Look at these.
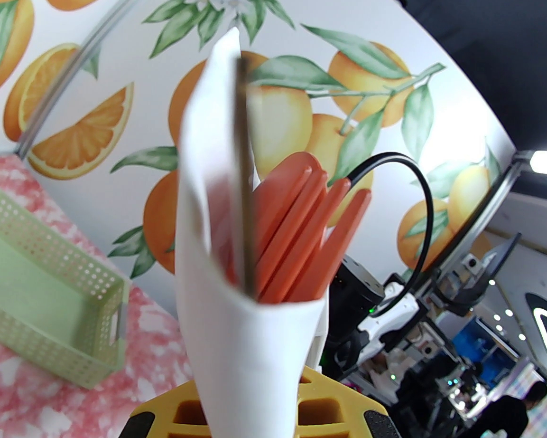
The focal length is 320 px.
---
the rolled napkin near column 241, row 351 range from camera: 4.5 centimeters.
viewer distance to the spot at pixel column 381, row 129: 67.3 centimeters.
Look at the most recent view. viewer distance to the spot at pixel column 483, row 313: 369.9 centimeters.
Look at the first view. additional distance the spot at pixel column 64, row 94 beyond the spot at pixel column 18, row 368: 36.0 centimeters.
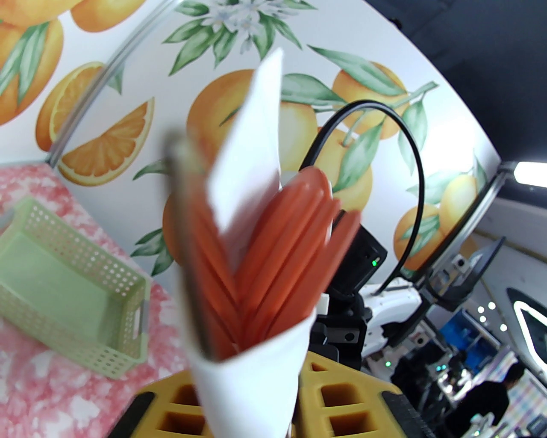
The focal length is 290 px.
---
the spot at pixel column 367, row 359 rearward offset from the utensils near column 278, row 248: 115.7 centimeters.
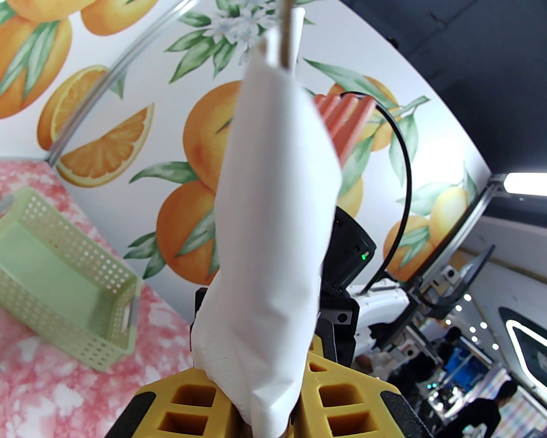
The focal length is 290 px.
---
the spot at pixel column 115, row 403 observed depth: 30.6 centimeters.
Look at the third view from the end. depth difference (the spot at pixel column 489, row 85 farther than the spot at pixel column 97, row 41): 211.9 centimeters.
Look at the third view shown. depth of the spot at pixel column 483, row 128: 260.8 centimeters.
